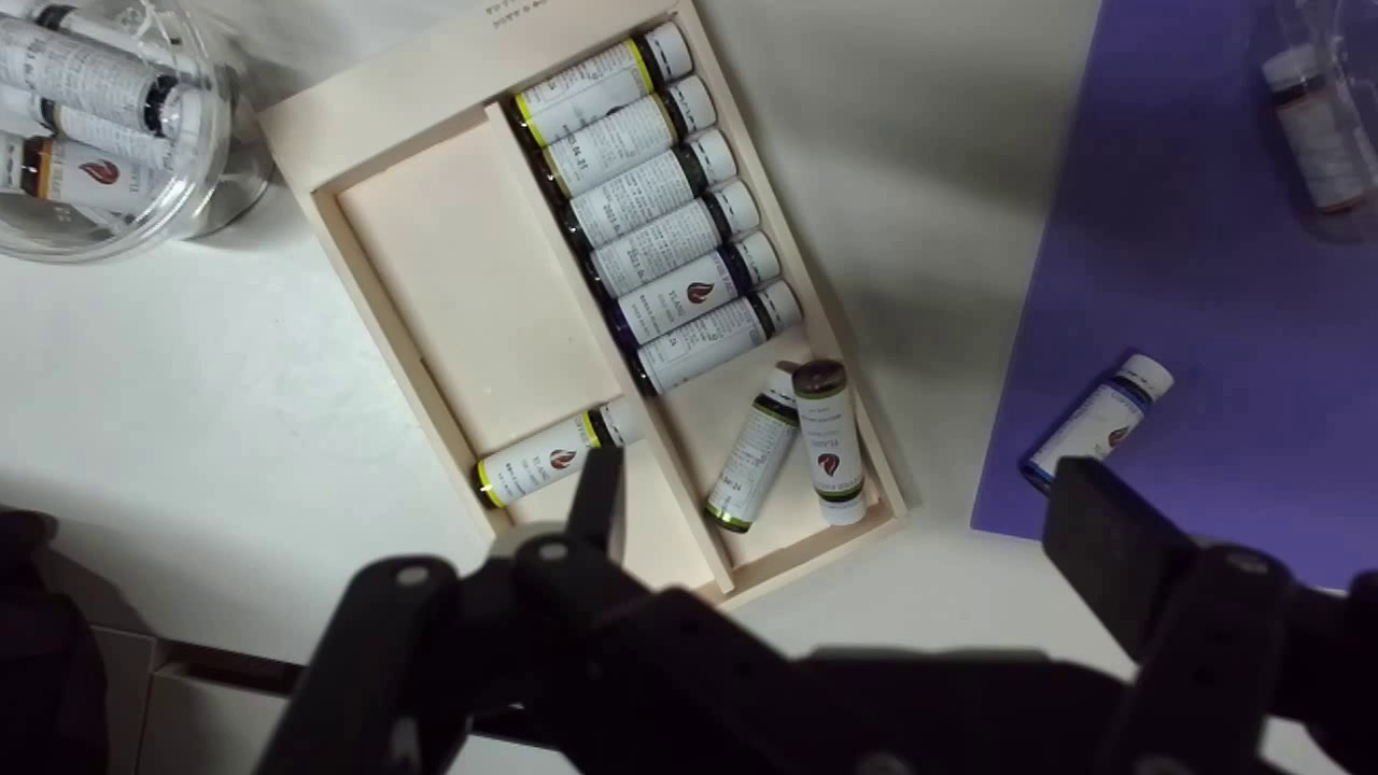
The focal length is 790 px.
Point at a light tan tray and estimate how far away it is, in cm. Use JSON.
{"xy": [462, 269], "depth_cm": 36.0}
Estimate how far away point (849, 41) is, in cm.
35.9
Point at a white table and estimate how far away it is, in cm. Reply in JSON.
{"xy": [237, 420], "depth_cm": 36.8}
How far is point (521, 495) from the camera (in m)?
0.360
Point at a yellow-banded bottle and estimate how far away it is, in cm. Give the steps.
Location: (544, 461)
Edges: (478, 489), (628, 420)
Apparent size = √((628 - 478)² + (489 - 420)²) = 165 px
True size ≈ 7.4 cm
Distance from the camera = focal length · true size / apparent size = 790 · 7.4 / 165 = 35.4 cm
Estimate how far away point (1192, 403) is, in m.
0.398
